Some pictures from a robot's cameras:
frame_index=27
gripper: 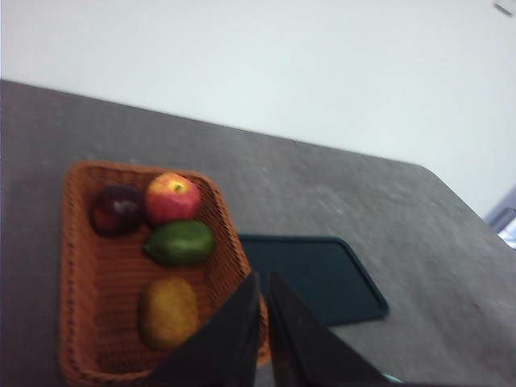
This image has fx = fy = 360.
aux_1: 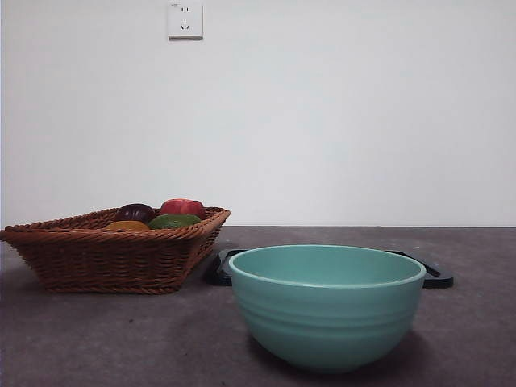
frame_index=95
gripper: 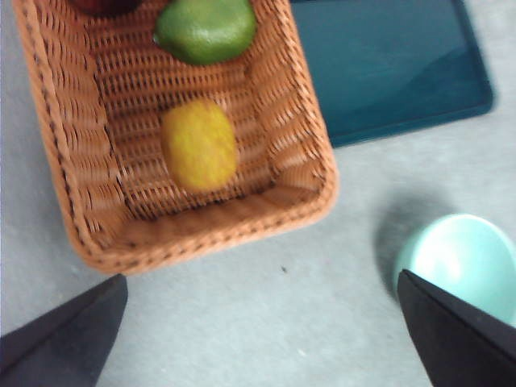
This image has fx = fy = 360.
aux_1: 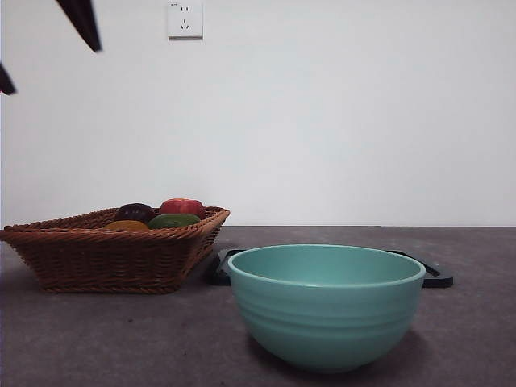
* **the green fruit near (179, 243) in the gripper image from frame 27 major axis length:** 8.3 cm
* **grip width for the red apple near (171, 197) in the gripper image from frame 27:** 7.1 cm
